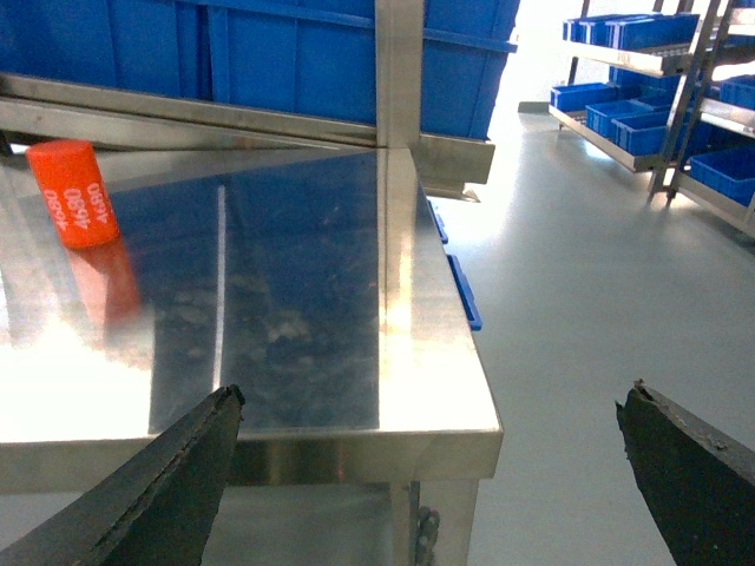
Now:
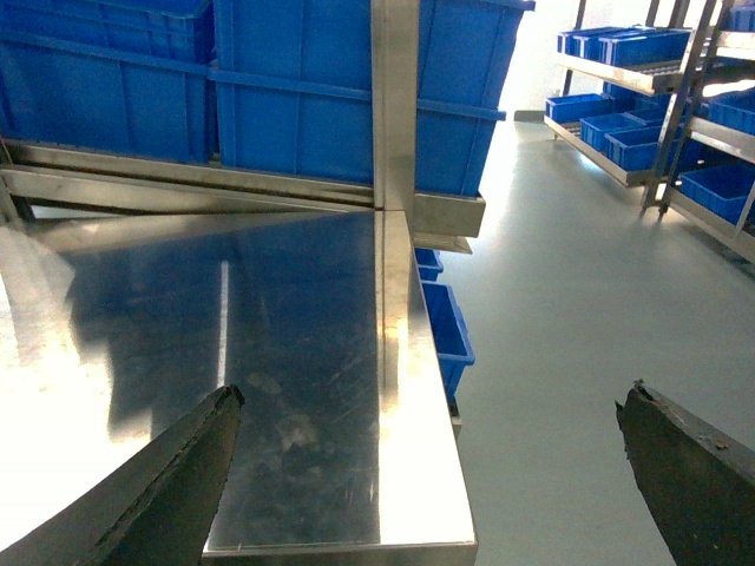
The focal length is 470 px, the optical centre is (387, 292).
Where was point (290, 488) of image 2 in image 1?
[275, 376]
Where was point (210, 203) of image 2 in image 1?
[202, 139]
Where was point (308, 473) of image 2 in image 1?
[297, 362]
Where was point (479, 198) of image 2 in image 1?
[488, 141]
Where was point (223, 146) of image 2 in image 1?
[216, 79]
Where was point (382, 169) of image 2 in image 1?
[386, 104]
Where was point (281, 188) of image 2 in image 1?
[277, 125]
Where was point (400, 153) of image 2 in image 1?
[405, 87]
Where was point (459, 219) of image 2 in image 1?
[467, 163]
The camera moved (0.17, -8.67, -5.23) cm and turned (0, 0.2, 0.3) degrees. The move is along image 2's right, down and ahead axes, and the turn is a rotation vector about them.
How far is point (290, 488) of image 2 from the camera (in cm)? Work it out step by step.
Same point in image 1: (275, 376)
Lens distortion: small
With the camera's turn undone = (275, 376) rotated by (0, -0.2, -0.3) degrees = (274, 377)
Disparity in y = 377 − 488 = -111 px
Pixels from centre = 377 − 292 = 85 px
Depth = (focal length × move down − pixels from centre × move ahead) ÷ disparity = (470 × (-8.67) − 85 × (-5.23)) ÷ (-111) = (-4074.9 − (-444.55)) ÷ (-111) = -3630.35 ÷ (-111) = 32.7 cm
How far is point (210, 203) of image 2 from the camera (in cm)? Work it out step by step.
Same point in image 1: (202, 139)
Lens distortion: small
With the camera's turn undone = (202, 139) rotated by (0, -0.2, -0.3) degrees = (199, 140)
Disparity in y = 140 − 203 = -63 px
Pixels from centre = 140 − 292 = -152 px
Depth = (focal length × move down − pixels from centre × move ahead) ÷ disparity = (470 × (-8.67) − (-152) × (-5.23)) ÷ (-63) = (-4074.9 − 794.96) ÷ (-63) = -4869.86 ÷ (-63) = 77.3 cm
